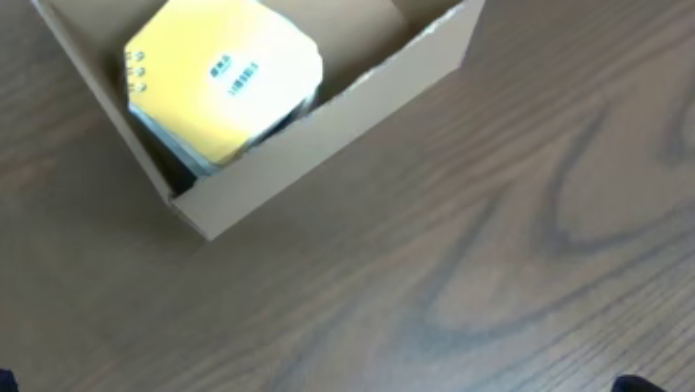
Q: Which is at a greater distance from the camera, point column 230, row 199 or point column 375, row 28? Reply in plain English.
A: Point column 375, row 28 is the more distant one.
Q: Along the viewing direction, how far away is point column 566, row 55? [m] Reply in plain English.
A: About 0.409 meters.
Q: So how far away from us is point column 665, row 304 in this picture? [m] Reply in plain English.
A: Maybe 0.370 meters.
